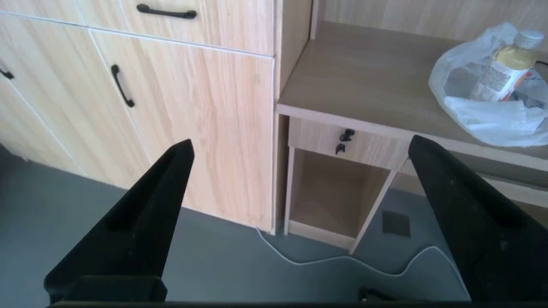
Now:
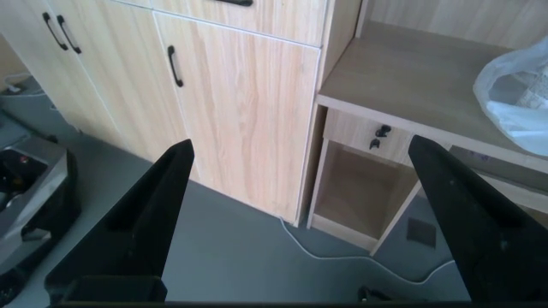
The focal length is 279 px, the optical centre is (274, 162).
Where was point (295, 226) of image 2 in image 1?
[273, 234]
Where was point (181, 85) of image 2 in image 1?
[132, 105]
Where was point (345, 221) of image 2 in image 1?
[321, 223]
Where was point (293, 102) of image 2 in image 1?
[253, 113]
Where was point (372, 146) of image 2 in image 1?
[338, 151]
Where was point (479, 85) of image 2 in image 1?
[435, 82]
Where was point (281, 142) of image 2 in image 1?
[246, 154]
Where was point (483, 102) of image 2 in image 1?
[440, 98]
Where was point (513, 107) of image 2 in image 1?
[468, 101]
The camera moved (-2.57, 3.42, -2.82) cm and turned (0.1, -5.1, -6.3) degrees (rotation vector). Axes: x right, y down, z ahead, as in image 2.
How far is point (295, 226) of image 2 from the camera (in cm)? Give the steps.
Same point in image 1: (273, 234)
Lens distortion: small
With the camera's turn undone = (273, 234) rotated by (-0.1, 5.1, 6.3) degrees = (290, 236)
Parallax in y = 236 - 226 = 10 px
Pixels from centre = 236 - 162 = 74 px
Depth = (focal length * move down - pixels from centre * move ahead) / parallax = (279 * 3.42 - 74 * (-2.82)) / 10 = (954.18 - (-208.68)) / 10 = 1162.86 / 10 = 116.3 cm
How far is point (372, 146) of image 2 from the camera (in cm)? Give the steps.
Same point in image 1: (338, 151)
Lens distortion: small
With the camera's turn undone = (338, 151) rotated by (-0.1, 5.1, 6.3) degrees = (366, 160)
Parallax in y = 160 - 146 = 14 px
Pixels from centre = 160 - 162 = -2 px
Depth = (focal length * move down - pixels from centre * move ahead) / parallax = (279 * 3.42 - (-2) * (-2.82)) / 14 = (954.18 - 5.64) / 14 = 948.54 / 14 = 67.8 cm
